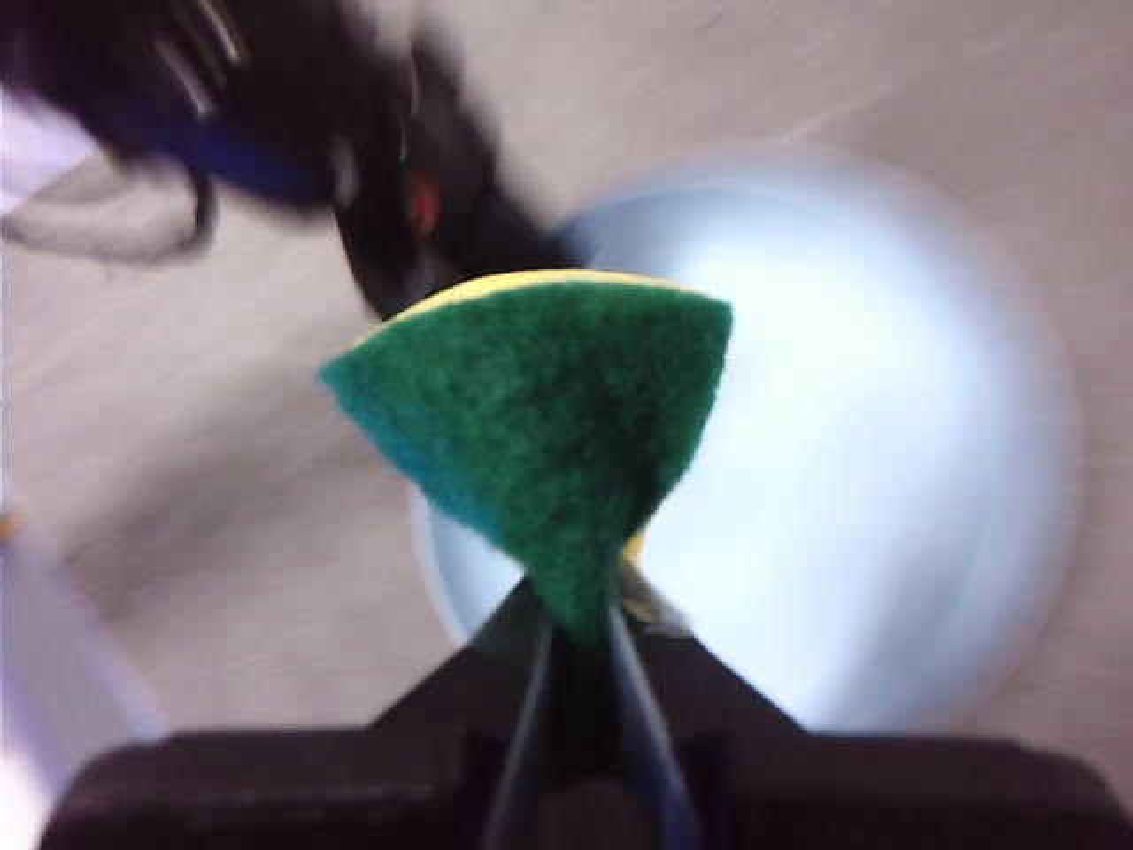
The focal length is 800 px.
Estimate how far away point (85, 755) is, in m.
0.35
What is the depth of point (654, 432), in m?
0.10
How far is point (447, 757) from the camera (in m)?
0.06
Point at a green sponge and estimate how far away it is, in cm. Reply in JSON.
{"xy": [540, 399], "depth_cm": 9.7}
